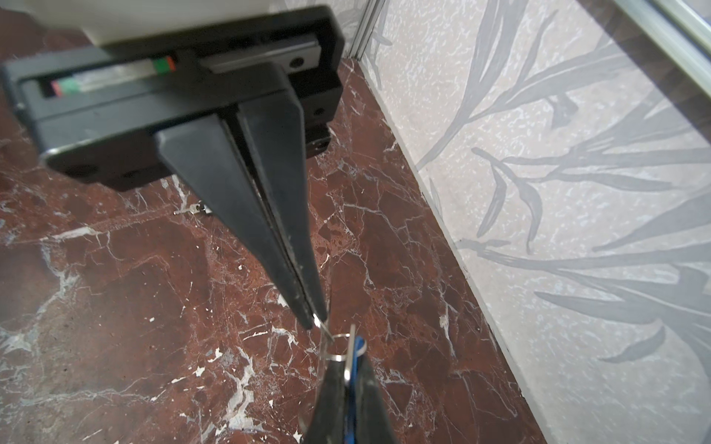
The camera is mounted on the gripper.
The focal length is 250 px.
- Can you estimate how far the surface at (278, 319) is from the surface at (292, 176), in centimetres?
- 31.7 centimetres
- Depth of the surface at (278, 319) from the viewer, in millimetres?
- 359 millimetres
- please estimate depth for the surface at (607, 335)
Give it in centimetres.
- 37.9 centimetres
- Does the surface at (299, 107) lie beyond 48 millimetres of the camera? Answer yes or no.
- yes
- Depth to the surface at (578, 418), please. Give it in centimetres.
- 42.7 centimetres
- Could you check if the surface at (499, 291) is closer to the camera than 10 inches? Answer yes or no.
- no
